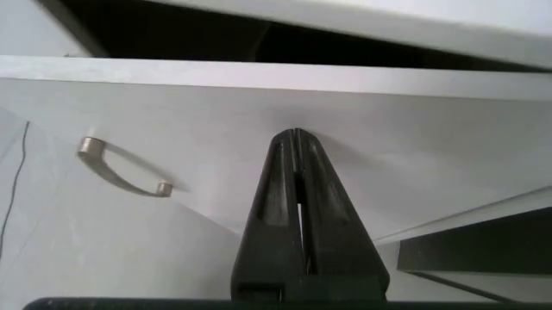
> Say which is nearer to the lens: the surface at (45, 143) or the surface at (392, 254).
The surface at (392, 254)
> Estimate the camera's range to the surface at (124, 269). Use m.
0.959m
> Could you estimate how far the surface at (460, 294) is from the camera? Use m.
0.830m
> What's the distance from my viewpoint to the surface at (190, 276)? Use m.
0.932m
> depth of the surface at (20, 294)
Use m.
0.970m
